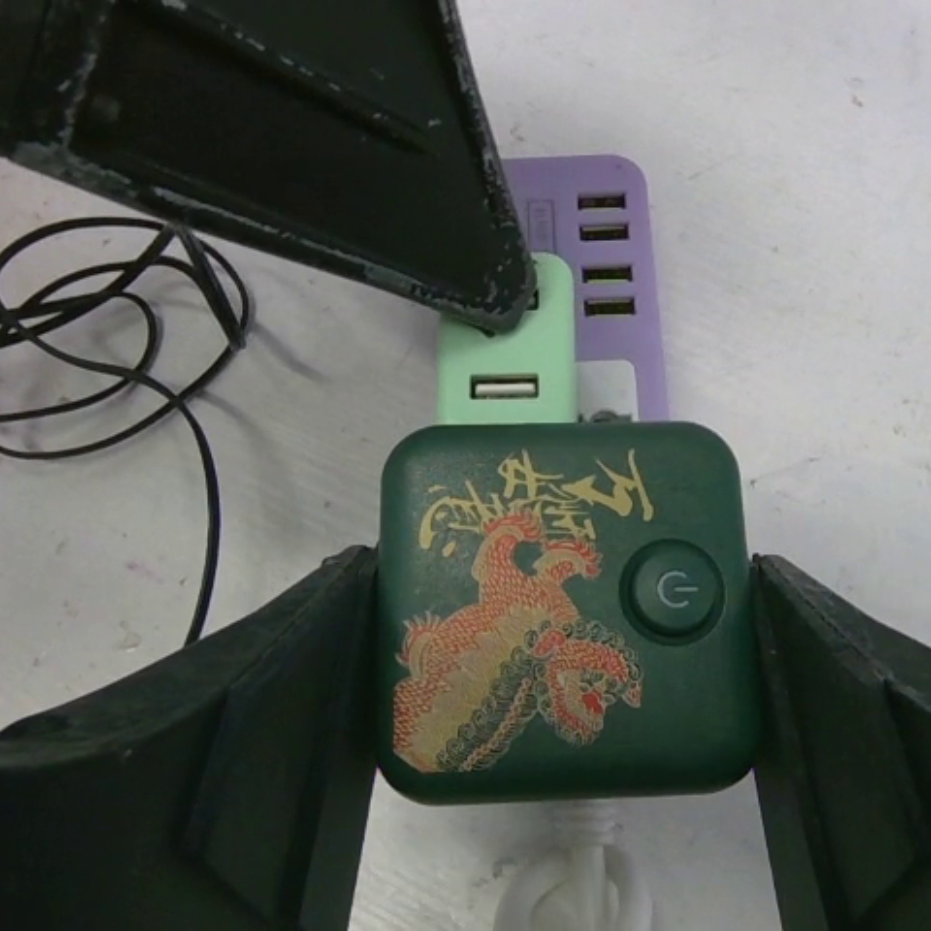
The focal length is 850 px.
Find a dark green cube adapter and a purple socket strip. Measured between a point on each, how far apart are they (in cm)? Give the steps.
Dark green cube adapter: at (567, 664), depth ≈ 11.8 cm
Purple socket strip: at (578, 192), depth ≈ 22.0 cm
Gap in the image plane ≈ 9.9 cm
Depth gap = 22.0 − 11.8 = 10.2 cm
Distance = √(gap in the image plane² + depth gap²) = √(9.9² + 10.2²) = 14.2 cm
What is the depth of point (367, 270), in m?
0.13
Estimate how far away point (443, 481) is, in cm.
12.7
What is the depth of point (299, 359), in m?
0.24
